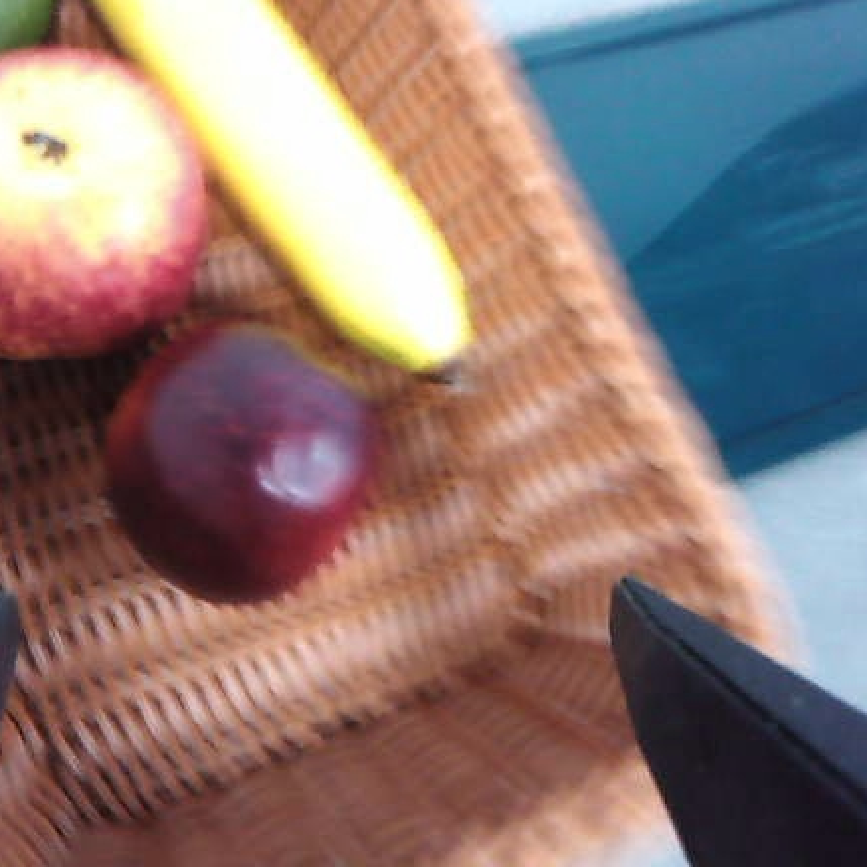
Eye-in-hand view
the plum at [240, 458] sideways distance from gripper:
1.7cm to the left
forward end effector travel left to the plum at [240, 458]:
6.3cm
